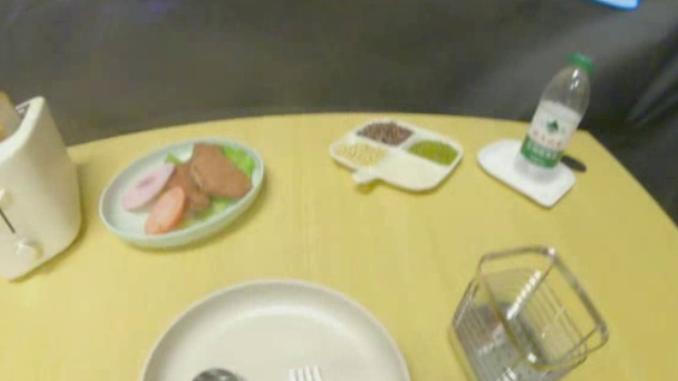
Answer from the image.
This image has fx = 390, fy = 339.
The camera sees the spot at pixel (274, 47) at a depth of sixty-seven centimetres.
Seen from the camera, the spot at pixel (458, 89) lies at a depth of seventy-four centimetres.
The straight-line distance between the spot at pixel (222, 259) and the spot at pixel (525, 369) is thirty-one centimetres.
